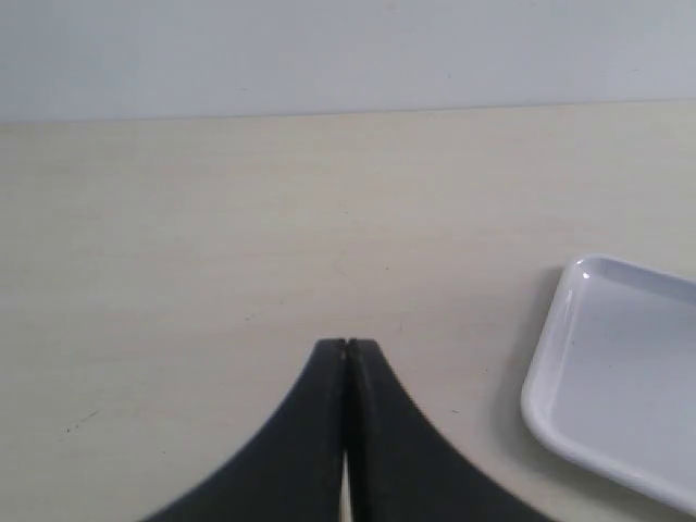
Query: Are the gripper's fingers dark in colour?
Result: Yes, the gripper's fingers are dark.
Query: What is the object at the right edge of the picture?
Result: It is a shallow, pale tray with rounded corners.
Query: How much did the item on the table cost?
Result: Can't tell from a photo.
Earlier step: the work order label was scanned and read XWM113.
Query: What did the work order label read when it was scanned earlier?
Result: The work order label read XWM113.
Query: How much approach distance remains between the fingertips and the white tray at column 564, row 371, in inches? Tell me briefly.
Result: Estimated 7.3 inches.
